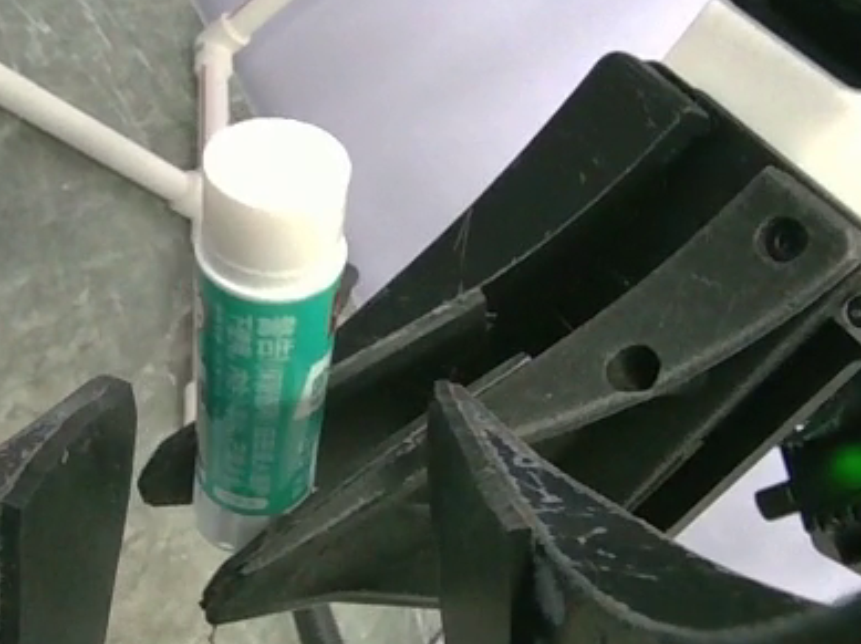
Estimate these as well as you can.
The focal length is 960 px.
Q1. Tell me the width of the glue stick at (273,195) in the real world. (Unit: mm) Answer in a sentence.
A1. The real-world width of the glue stick at (273,195) is close to 17 mm.

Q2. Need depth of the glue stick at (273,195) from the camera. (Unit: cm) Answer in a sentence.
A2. The range from the camera to the glue stick at (273,195) is 11.1 cm.

